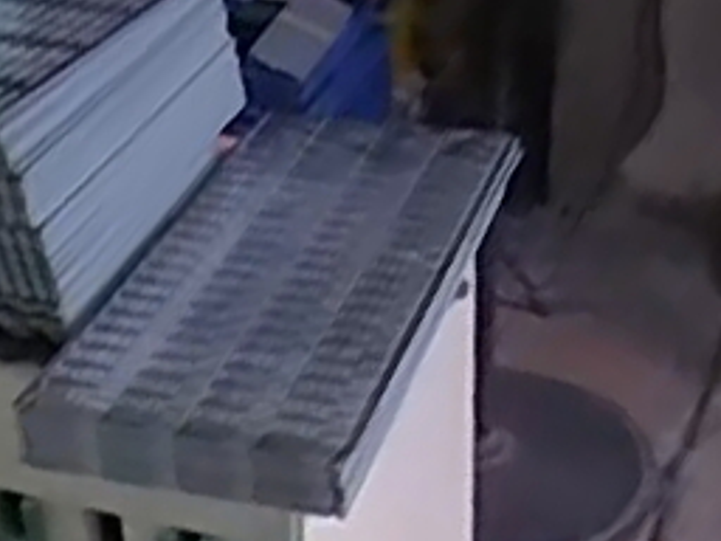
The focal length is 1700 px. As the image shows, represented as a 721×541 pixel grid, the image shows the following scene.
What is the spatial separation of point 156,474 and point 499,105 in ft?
8.05

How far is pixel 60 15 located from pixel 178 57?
2.55 inches

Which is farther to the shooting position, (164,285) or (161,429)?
(164,285)

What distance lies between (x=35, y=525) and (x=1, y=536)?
0.02 meters

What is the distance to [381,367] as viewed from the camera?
53.6 cm

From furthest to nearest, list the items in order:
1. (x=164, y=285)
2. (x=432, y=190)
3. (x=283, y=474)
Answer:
(x=432, y=190) > (x=164, y=285) > (x=283, y=474)

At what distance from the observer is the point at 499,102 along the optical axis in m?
2.94

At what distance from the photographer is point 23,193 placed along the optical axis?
1.797ft

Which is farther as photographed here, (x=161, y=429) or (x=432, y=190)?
(x=432, y=190)

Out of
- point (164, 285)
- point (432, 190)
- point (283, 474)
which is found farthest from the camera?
point (432, 190)

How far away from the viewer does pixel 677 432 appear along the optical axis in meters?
2.45

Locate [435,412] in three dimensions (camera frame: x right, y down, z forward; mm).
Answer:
(34, 65, 779)

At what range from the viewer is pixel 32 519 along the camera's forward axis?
61.3cm

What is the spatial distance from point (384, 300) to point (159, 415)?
0.319 ft

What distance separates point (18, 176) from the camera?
0.55 m

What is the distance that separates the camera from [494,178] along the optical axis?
67.8 cm

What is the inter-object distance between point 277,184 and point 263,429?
177 mm

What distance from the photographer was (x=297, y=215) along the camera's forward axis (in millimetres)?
641

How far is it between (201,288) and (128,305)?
27 mm

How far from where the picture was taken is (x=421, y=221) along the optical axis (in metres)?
0.63

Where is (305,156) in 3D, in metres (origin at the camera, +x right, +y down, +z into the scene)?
(-0.022, -0.045, 0.682)

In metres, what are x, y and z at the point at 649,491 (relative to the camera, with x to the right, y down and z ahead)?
(0.395, 0.303, 2.328)
